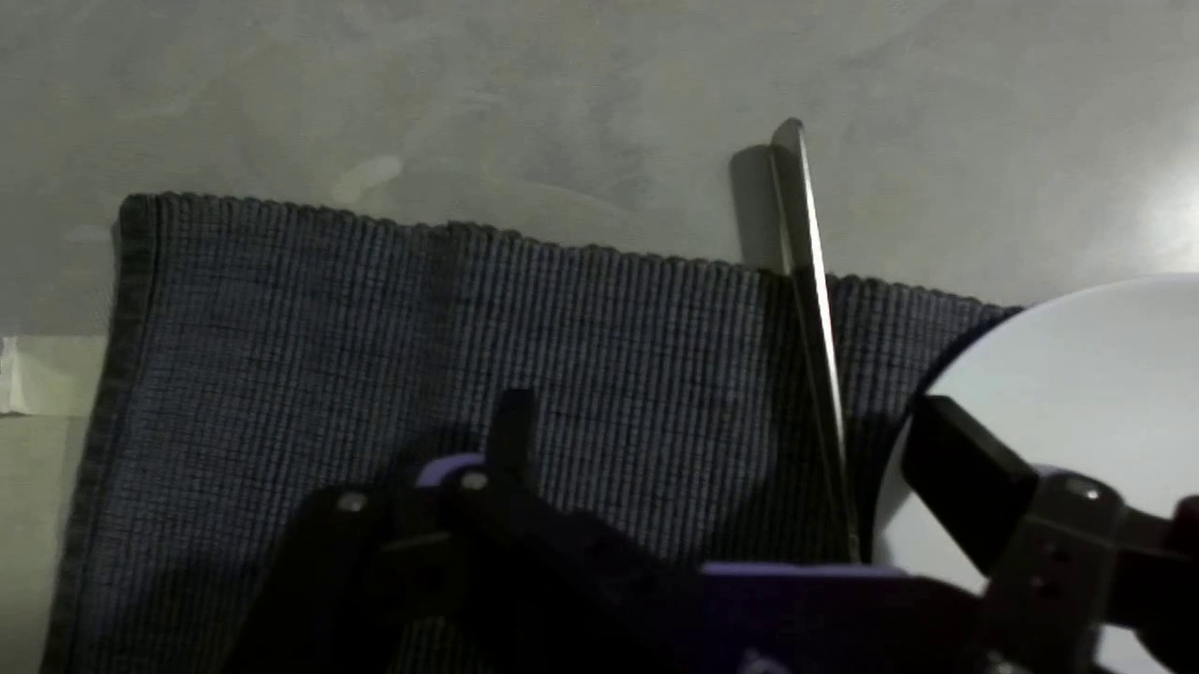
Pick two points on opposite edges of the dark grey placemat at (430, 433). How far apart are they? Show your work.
True size: about 19.8 cm
Edge pixels: (89, 433), (809, 433)
Apparent size = 809 - 89 = 720 px
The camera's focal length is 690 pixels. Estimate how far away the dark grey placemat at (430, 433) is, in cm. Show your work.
Depth = focal length * true size / apparent size = 690 * 19.8 / 720 = 19.0 cm
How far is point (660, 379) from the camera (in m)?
0.180
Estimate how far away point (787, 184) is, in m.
0.186
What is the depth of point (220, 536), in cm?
18.6
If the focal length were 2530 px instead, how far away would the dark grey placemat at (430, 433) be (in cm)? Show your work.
Depth = focal length * true size / apparent size = 2530 * 19.8 / 720 = 69.6 cm
